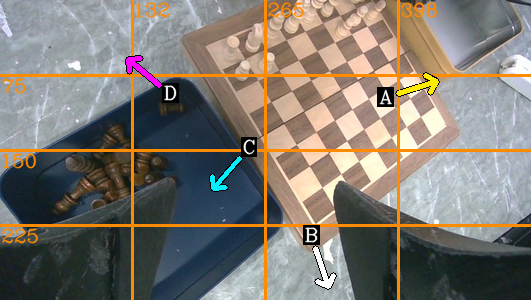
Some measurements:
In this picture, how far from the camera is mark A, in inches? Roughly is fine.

15 in

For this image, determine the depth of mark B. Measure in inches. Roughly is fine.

13 in

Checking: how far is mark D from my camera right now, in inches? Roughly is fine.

12 in

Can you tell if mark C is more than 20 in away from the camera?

nope

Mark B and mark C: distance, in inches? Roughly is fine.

7 in

